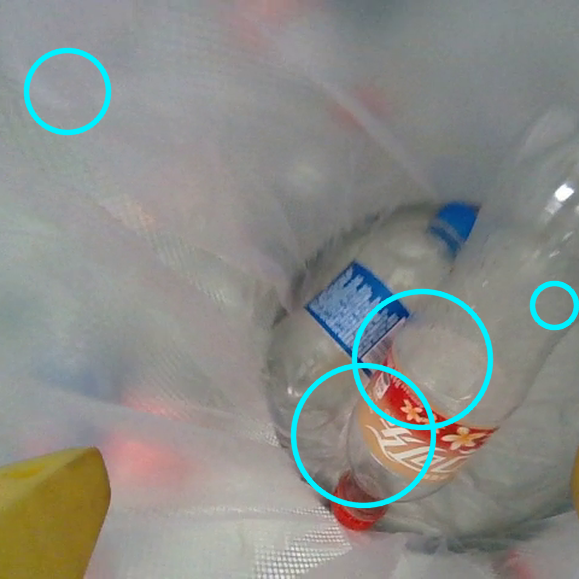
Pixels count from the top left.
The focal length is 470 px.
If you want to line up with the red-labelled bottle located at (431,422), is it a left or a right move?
right
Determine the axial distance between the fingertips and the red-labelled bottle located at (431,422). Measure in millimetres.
103 mm
